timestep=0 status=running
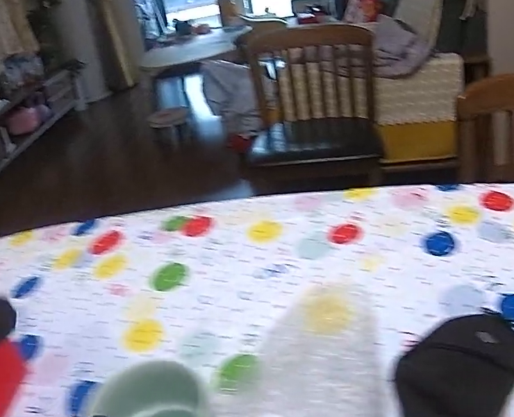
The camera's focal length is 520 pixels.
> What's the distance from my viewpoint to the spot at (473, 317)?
Measured from the camera, the spot at (473, 317) is 39.7 cm away.
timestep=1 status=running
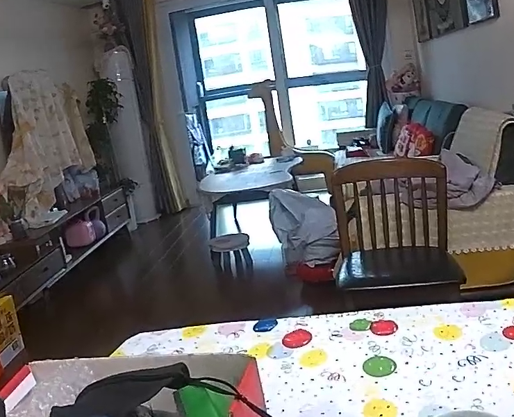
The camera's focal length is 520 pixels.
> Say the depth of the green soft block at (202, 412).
The distance between the camera and the green soft block at (202, 412) comes out to 39.4 cm.
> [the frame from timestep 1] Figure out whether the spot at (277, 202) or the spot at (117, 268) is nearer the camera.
In the comparison between the spot at (117, 268) and the spot at (277, 202), the closer to the camera is the spot at (277, 202).
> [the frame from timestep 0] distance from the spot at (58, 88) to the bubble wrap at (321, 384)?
The distance from the spot at (58, 88) to the bubble wrap at (321, 384) is 422.9 cm.
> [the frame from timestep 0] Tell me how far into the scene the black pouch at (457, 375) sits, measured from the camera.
The z-distance from the camera to the black pouch at (457, 375) is 32.6 cm.
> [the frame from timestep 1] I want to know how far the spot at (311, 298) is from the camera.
The picture puts the spot at (311, 298) at a depth of 263.4 cm.
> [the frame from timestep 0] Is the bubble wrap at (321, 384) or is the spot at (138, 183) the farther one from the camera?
Of the pair the bubble wrap at (321, 384) and the spot at (138, 183), the one farther out is the spot at (138, 183).
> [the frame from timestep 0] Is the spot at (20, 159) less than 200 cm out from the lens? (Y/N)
N.
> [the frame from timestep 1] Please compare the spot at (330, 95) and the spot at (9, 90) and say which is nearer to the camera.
Between the spot at (330, 95) and the spot at (9, 90), the lens is nearest to the spot at (9, 90).
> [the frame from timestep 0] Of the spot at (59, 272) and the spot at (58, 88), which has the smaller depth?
Between the spot at (58, 88) and the spot at (59, 272), the nearer to the camera turns out to be the spot at (59, 272).
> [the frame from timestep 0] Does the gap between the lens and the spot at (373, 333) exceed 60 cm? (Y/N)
N.
